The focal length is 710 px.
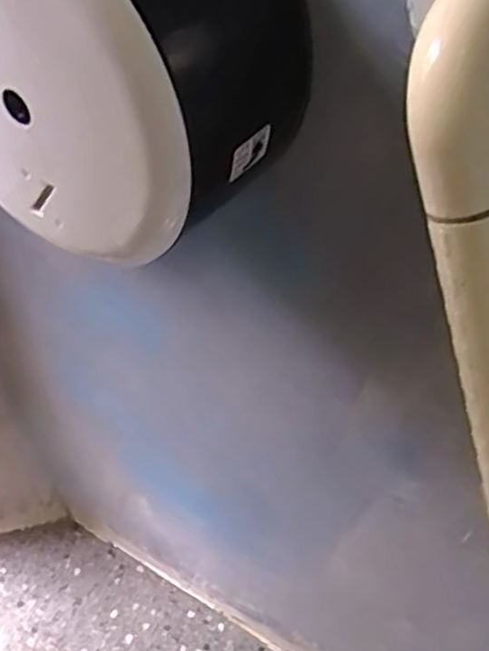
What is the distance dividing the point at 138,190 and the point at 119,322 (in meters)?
0.386

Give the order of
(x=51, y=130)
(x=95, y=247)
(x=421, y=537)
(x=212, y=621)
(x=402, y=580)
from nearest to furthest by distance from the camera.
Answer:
(x=51, y=130)
(x=95, y=247)
(x=421, y=537)
(x=402, y=580)
(x=212, y=621)

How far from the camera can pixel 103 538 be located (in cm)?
110.2

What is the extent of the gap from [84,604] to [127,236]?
2.720 ft

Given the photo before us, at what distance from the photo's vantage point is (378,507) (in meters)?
0.590

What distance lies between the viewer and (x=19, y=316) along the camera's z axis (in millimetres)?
793

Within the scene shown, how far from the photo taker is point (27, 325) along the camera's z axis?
2.604ft

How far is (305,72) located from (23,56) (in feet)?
0.469

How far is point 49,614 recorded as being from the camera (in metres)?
1.027

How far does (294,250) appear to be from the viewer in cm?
49.2

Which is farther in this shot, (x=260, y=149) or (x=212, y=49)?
(x=212, y=49)

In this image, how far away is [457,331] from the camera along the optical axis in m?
0.317

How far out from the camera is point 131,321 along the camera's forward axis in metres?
0.701

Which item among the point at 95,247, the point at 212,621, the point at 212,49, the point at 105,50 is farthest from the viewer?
the point at 212,621

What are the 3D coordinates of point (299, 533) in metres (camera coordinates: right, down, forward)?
(0.056, 0.214, 0.712)

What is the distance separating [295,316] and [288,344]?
0.033 m

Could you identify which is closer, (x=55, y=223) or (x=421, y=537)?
(x=55, y=223)

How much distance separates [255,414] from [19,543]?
0.647m

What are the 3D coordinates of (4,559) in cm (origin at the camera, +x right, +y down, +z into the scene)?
(-36.9, 36.1, 109.2)

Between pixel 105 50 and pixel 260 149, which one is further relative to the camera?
pixel 260 149

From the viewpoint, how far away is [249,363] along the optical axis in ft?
1.986

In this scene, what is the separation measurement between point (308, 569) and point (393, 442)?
291 mm

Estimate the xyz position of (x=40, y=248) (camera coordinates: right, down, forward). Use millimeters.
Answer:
(-200, -74, 736)
